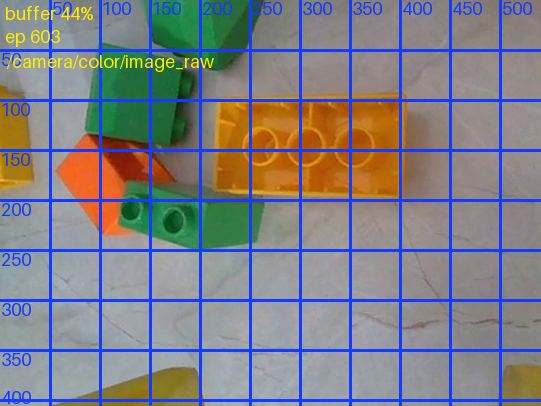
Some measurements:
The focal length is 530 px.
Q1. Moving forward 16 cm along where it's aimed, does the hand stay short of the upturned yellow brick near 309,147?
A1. no

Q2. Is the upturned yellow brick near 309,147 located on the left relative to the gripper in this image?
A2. yes

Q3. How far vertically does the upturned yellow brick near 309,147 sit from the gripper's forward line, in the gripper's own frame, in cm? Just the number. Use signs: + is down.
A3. -1.0

